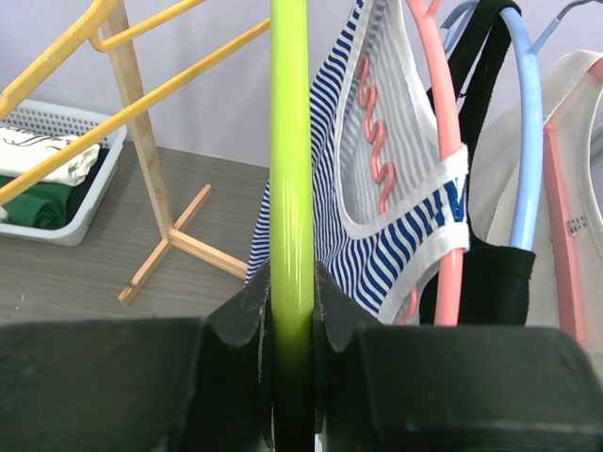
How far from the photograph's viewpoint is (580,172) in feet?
1.076

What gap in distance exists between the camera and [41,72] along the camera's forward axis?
0.829 ft

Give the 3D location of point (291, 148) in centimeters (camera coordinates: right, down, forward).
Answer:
(-0.3, -2.1, 10.0)

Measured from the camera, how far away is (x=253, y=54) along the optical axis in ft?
1.949

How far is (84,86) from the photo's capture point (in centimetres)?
68.2

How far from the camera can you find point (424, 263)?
19.8 cm

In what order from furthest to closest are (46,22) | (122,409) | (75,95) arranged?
(75,95), (46,22), (122,409)

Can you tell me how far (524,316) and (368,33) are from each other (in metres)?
0.263

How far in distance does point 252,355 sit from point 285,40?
9.0cm

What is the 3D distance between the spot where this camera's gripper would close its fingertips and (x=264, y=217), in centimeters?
38.3

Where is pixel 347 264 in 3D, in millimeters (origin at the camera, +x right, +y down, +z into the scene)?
(36, 31, 300)

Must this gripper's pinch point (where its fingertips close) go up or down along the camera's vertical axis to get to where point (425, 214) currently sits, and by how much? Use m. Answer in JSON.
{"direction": "up", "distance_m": 0.024}

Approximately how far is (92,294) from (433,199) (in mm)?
599

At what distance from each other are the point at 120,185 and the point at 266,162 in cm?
29.8

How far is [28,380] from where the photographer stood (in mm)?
31

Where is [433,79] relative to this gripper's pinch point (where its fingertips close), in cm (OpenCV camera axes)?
(7.5, -9.9, 5.3)

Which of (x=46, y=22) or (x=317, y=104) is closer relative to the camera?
(x=317, y=104)

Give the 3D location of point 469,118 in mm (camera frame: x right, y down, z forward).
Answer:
(130, -84, 287)

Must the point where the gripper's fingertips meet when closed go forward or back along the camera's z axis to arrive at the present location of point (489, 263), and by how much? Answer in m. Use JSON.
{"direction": "forward", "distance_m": 0.043}

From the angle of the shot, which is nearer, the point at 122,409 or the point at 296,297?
the point at 122,409

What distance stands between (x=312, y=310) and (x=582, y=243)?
0.305 m

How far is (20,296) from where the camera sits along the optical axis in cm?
58.5

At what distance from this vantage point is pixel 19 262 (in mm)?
614

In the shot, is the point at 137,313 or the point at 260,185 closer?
the point at 137,313

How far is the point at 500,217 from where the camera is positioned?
41.3 centimetres

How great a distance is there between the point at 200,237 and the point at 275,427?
0.631 m

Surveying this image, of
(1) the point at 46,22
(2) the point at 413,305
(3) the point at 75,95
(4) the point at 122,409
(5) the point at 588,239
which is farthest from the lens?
(3) the point at 75,95
